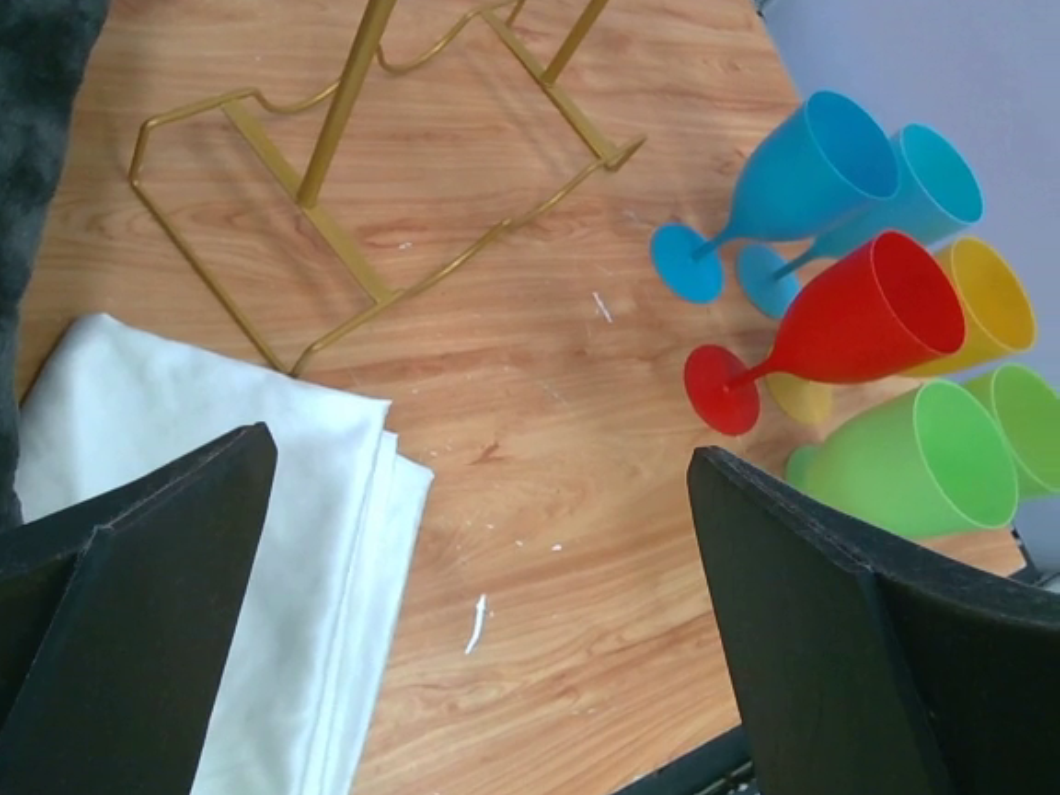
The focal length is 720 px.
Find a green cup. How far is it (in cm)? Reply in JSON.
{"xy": [922, 464], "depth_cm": 36.5}
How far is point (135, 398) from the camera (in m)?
0.356
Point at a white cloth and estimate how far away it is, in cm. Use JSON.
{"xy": [126, 400], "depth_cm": 35.3}
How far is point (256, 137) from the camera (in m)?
0.435
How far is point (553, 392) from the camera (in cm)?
48.7
